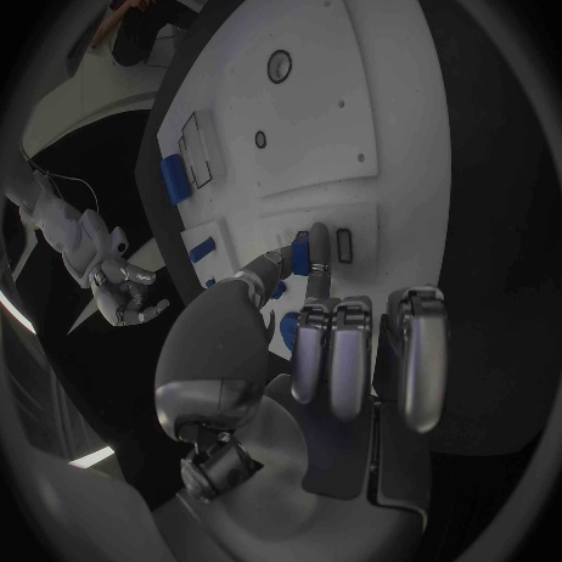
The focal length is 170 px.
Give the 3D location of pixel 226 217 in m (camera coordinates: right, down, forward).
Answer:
(-0.072, -0.068, 0.209)

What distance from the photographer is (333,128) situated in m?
0.088

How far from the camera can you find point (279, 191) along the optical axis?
0.137 metres

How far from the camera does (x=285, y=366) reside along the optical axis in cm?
32.1

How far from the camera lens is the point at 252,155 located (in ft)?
0.441

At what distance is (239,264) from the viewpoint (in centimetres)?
24.0

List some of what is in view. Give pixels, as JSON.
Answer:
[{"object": "small blue peg", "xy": [303, 252]}]

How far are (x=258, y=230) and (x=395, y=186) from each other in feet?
0.432

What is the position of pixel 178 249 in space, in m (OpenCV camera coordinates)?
(-0.281, -0.068, 0.402)

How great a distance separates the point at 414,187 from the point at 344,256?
0.068m

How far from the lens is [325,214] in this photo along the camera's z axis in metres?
0.122

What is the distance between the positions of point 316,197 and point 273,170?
42 millimetres

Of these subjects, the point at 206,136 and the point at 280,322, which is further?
the point at 280,322

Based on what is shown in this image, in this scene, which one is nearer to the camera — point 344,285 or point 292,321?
point 344,285

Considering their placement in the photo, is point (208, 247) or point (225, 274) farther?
point (225, 274)

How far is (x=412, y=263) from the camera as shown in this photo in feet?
0.334

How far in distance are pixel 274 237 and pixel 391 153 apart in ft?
0.390

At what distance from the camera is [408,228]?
0.094 m
